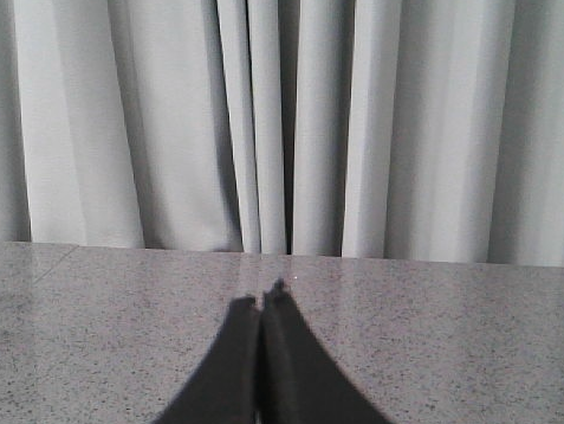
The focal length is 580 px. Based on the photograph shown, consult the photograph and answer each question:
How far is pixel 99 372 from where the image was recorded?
410 mm

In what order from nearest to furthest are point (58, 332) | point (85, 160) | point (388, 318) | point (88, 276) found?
point (58, 332) → point (388, 318) → point (88, 276) → point (85, 160)

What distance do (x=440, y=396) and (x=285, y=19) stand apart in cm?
40.9

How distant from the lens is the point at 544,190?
0.651 meters

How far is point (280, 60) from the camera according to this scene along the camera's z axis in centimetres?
62.8

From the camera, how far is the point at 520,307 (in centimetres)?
55.2

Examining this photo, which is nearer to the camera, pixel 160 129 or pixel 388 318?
pixel 388 318

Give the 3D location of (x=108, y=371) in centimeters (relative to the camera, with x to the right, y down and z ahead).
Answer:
(-12.2, 11.2, 41.2)

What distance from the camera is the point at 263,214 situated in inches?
25.97

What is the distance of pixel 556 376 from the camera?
43.7 cm

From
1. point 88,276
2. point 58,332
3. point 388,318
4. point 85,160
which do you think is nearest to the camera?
point 58,332

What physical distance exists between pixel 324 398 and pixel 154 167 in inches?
24.30

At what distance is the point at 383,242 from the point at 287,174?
136mm

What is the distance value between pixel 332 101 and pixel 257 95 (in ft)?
0.279

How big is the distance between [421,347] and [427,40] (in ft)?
1.083

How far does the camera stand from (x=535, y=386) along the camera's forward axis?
42.2 cm

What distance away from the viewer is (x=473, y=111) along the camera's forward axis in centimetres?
61.9

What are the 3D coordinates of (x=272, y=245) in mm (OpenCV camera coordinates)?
(-11, 39, 670)

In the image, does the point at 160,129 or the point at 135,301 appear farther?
the point at 160,129

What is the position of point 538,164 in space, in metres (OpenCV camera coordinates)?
(0.281, -0.053, 0.647)

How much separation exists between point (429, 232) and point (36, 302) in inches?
16.70

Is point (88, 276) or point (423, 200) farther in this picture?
point (423, 200)

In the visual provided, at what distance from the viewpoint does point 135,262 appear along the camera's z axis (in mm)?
612
